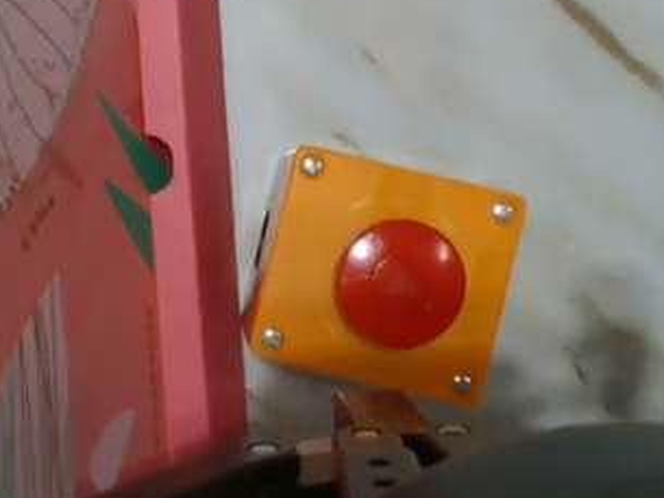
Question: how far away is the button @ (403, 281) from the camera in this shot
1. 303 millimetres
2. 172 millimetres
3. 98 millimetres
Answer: 1. 303 millimetres

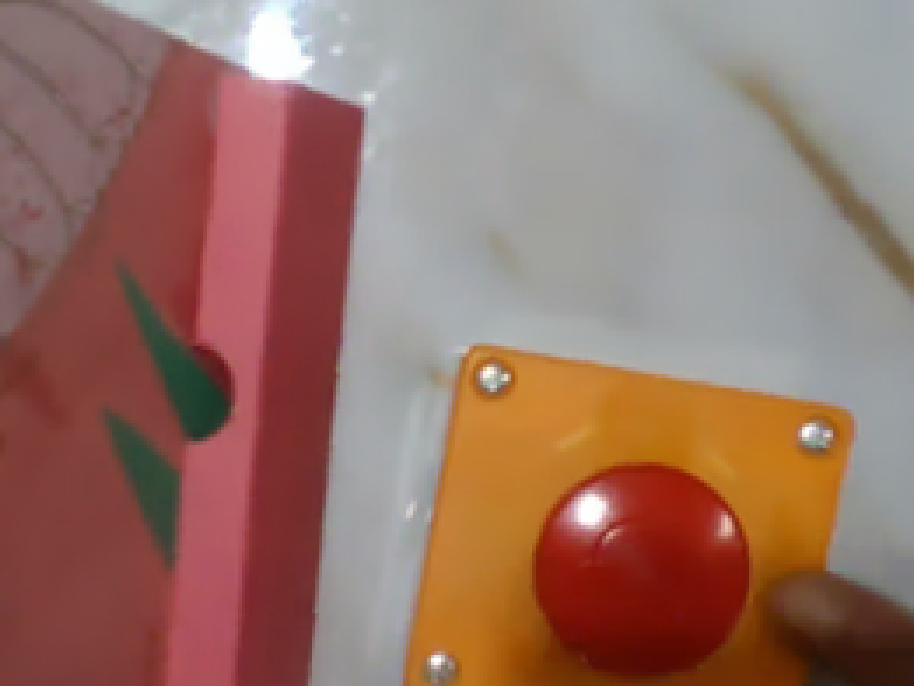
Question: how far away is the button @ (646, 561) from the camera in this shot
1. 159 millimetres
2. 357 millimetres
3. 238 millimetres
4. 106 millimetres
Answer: 2. 357 millimetres

